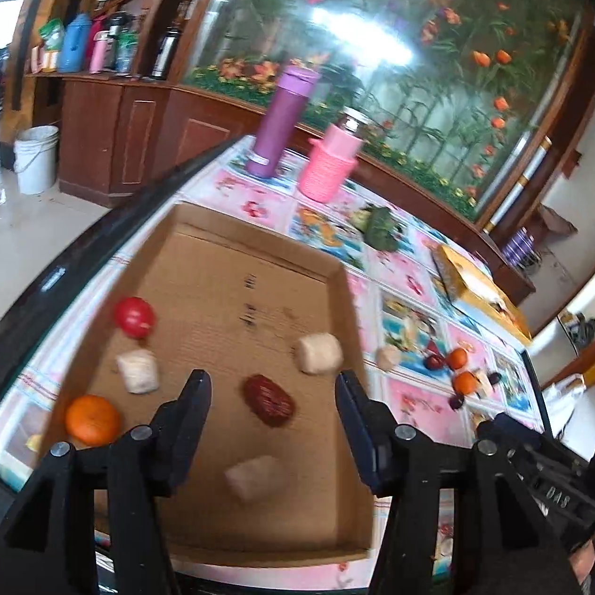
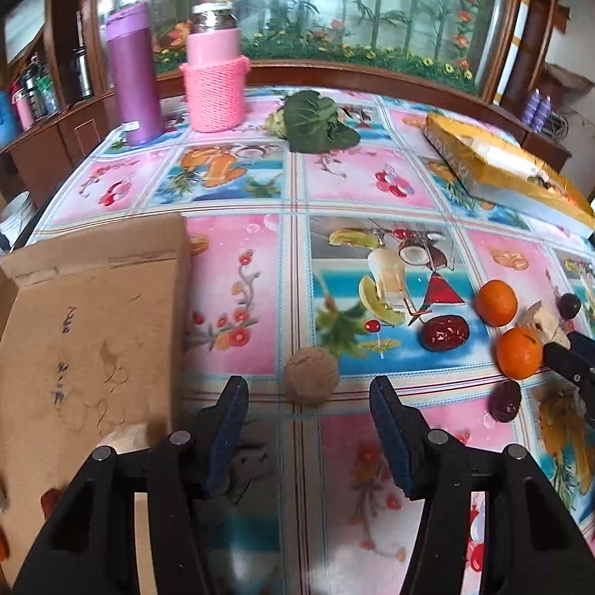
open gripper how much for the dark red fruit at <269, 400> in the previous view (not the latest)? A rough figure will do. 1 inch
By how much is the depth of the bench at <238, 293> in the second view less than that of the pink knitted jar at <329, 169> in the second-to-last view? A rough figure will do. 12 inches
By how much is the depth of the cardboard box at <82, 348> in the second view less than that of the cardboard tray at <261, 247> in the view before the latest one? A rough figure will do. 7 inches
